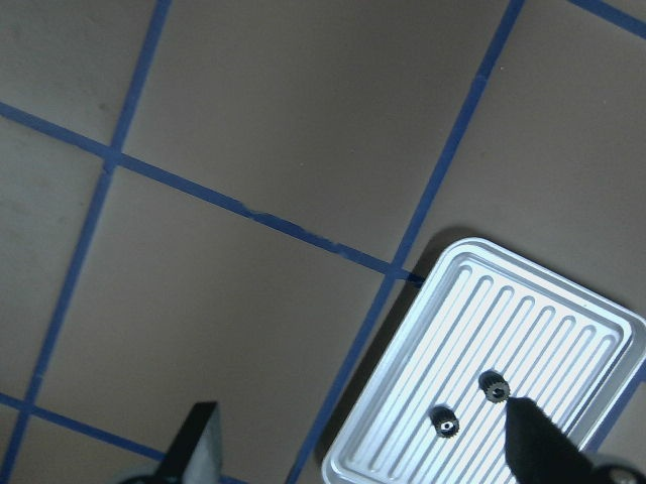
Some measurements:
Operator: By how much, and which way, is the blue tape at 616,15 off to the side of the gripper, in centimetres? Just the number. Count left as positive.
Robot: -20.2
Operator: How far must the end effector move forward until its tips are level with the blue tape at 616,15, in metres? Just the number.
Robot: 0.209
